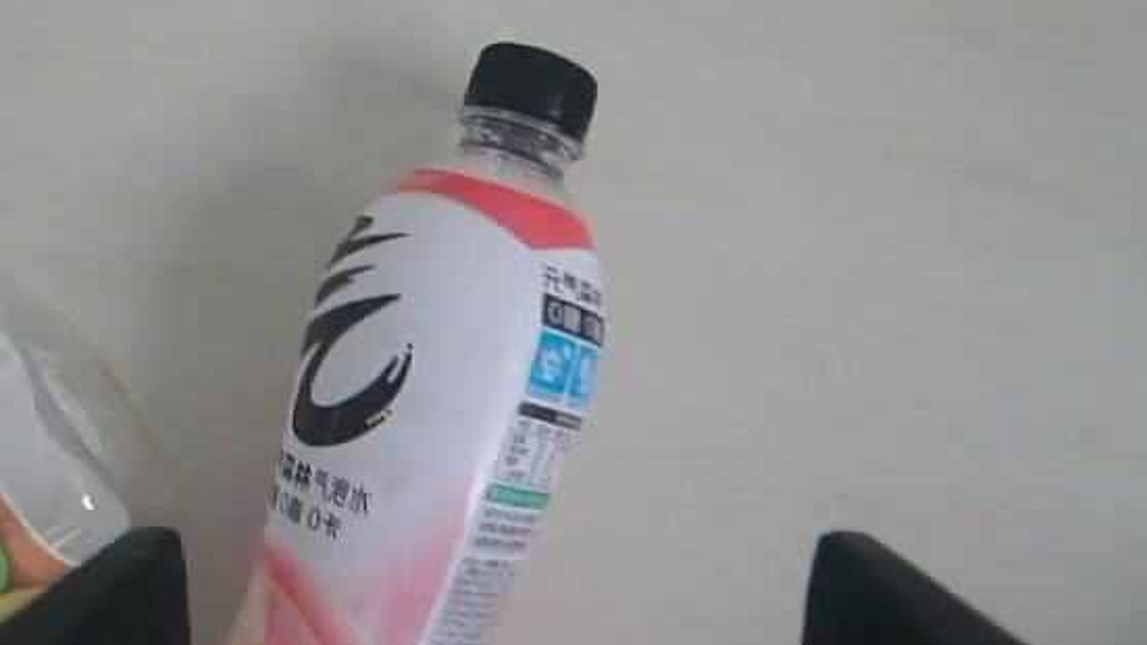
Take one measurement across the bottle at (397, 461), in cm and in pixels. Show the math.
Real size ≈ 5.8 cm
Edge pixels: (286, 428), (545, 506)
Size in the image = √((545 − 286)² + (506 − 428)²) = 270 px
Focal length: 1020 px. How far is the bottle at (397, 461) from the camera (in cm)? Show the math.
Depth = focal length × real size / size in the image = 1020 × 5.8 / 270 = 21.9 cm
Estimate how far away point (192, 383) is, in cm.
26.8
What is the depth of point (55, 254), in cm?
26.9
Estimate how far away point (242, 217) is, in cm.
27.2
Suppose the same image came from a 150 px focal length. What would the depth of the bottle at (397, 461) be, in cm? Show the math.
Depth = focal length × real size / size in the image = 150 × 5.8 / 270 = 3.2 cm
